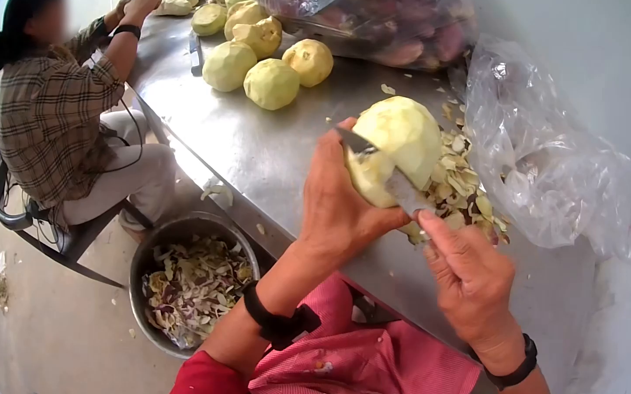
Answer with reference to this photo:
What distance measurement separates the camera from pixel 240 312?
0.879 ft

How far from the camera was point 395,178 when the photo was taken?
0.212 m

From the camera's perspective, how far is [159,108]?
42.2 centimetres

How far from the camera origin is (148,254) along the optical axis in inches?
38.66

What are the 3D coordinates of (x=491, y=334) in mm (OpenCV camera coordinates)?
(149, 121, 173)

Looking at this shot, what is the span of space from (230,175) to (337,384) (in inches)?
14.14

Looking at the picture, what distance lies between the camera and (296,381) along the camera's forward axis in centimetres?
34.6

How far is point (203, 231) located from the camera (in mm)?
1156

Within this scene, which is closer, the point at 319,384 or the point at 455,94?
the point at 319,384

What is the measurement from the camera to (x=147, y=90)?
1.462 feet

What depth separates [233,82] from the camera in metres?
0.398

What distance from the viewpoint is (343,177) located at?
0.237 m

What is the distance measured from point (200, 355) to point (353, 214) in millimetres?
236

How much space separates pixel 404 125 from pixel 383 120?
0.019m

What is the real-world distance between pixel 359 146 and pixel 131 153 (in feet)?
2.361

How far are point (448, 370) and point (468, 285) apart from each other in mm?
347

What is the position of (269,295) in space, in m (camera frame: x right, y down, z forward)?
(-0.049, 0.099, 0.258)

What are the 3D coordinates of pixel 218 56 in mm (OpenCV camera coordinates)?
(-164, -227, 377)

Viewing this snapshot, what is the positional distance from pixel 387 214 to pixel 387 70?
1.409ft
